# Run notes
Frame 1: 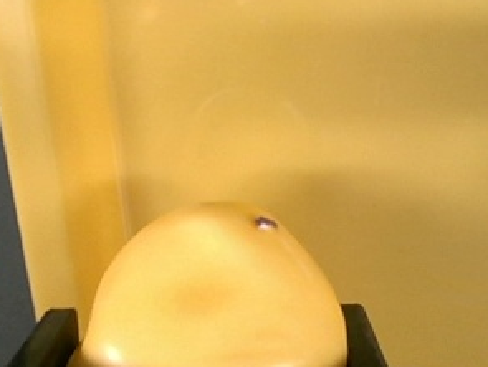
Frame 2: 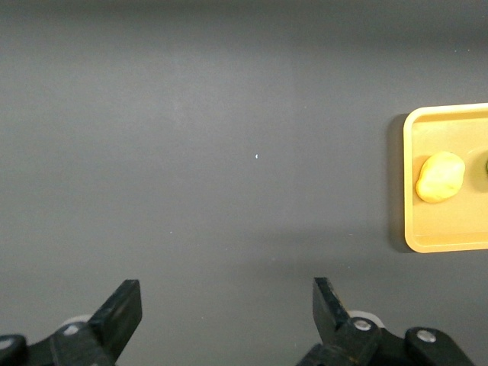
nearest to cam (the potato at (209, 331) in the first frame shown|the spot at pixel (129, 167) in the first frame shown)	the potato at (209, 331) in the first frame shown
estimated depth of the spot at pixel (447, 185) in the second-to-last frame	19.6 centimeters
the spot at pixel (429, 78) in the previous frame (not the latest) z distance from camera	18.5 centimeters
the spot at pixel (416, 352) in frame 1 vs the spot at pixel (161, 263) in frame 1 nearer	the spot at pixel (161, 263) in frame 1
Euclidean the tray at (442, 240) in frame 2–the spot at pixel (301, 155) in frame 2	30.8 centimeters
